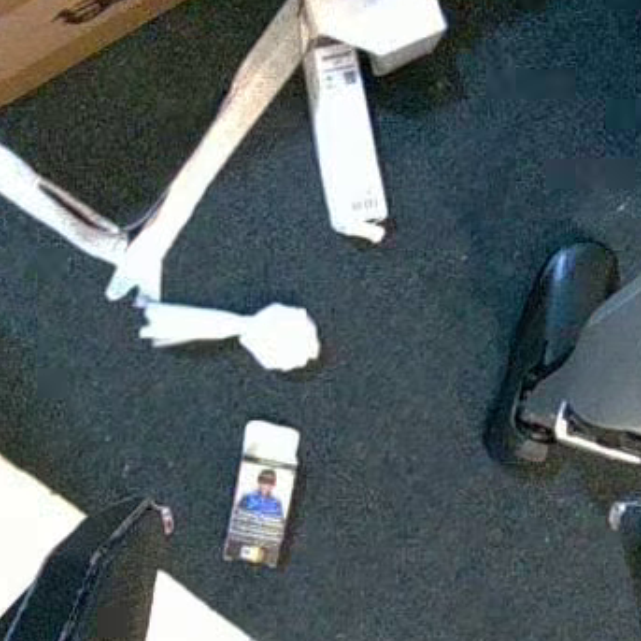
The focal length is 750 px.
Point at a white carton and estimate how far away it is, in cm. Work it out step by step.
Position in the image: (346, 109)
Opposite edges: (314, 150), (374, 138)
Apparent size = sqrt((374 - 314)^2 + (150 - 138)^2) = 61 px
True size ≈ 4.7 cm
Distance from the camera = focal length * true size / apparent size = 750 * 4.7 / 61 = 57.8 cm
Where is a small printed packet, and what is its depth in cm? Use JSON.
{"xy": [264, 494], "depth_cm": 63.3}
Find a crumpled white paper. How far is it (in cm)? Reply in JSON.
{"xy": [279, 331], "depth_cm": 59.6}
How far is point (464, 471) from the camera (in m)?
0.65
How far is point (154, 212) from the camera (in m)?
0.60
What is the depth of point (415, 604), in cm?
68.0
